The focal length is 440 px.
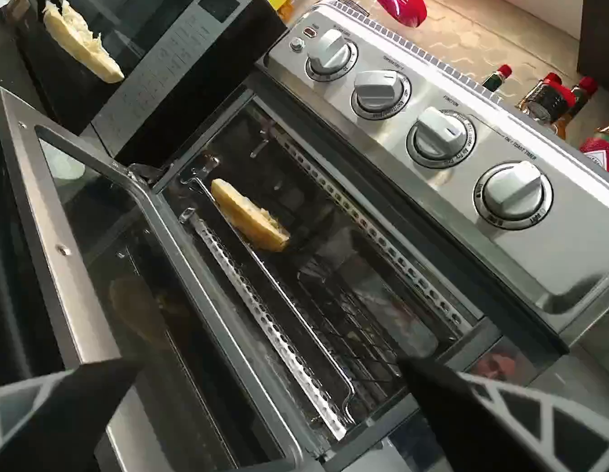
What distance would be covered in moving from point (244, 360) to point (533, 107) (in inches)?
16.59

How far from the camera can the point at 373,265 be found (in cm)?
35.9

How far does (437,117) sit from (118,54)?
42.8 cm

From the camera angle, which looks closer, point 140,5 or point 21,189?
point 21,189

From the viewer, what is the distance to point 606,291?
0.265 m

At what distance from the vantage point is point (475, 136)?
0.327 m

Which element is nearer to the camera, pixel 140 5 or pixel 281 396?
pixel 281 396

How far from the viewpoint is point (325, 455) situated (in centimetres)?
31.5

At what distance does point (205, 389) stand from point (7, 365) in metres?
0.177

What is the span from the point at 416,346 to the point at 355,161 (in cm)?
16.3

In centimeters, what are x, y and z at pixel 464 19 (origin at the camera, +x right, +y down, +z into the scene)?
(29.1, -39.0, 78.0)

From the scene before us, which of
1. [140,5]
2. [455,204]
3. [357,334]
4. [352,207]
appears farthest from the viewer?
[140,5]

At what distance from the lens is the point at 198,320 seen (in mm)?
389

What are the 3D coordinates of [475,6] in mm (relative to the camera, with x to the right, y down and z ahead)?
(311, -416, 778)

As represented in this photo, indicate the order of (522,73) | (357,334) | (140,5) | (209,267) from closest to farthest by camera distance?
1. (357,334)
2. (209,267)
3. (140,5)
4. (522,73)

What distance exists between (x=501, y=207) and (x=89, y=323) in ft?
0.864

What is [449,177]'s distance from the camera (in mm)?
326

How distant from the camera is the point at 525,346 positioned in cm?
28.5

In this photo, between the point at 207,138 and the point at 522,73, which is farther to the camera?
the point at 522,73

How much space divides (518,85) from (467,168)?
0.488 meters

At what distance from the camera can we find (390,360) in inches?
13.00

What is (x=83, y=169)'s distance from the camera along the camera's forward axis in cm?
41.1

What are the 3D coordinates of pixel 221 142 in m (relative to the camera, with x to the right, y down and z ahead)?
(-0.088, -0.101, 0.466)
